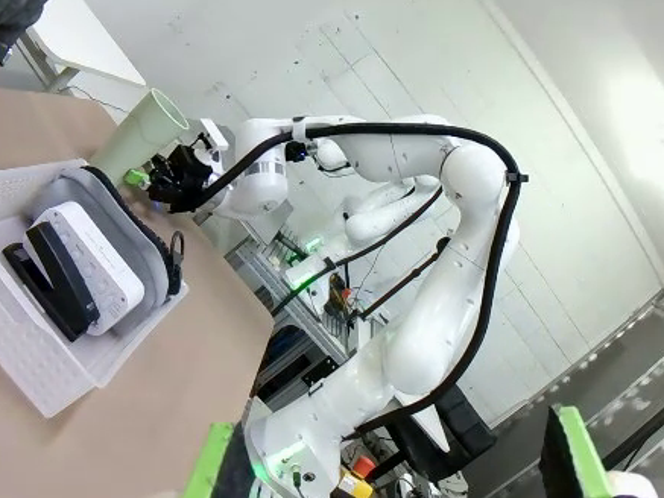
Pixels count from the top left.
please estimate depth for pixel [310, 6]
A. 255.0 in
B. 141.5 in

B

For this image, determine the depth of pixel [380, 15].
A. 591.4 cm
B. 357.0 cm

B

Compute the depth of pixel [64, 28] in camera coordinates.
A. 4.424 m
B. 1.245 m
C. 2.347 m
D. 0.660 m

B

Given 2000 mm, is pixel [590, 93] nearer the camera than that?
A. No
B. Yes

A

